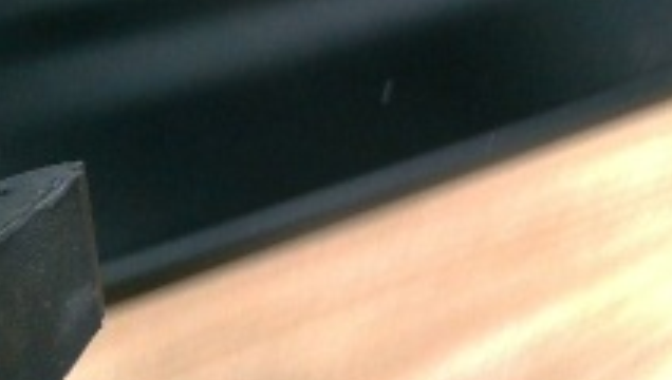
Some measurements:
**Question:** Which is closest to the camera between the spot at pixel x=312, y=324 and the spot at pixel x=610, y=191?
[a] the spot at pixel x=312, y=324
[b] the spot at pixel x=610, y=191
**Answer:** a

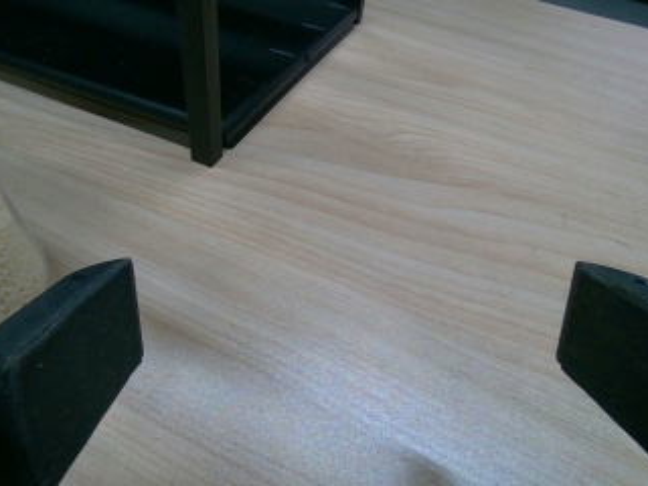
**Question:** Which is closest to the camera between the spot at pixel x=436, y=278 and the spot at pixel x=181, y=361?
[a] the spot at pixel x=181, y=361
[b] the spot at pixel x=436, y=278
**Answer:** a

